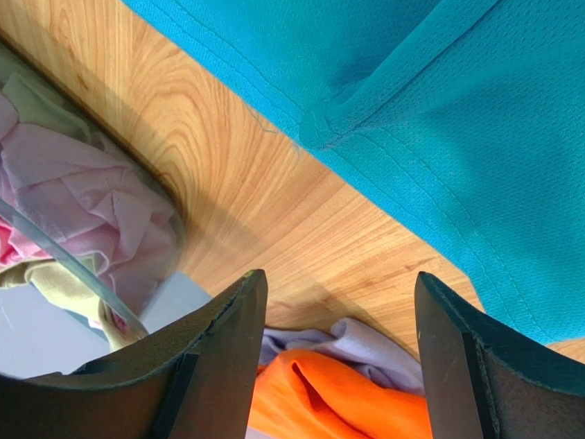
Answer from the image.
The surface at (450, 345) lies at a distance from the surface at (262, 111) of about 0.11 metres.
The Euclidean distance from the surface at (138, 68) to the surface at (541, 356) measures 0.21 metres.
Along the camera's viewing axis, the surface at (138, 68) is 0.22 metres out.
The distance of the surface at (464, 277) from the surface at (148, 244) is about 0.18 metres.
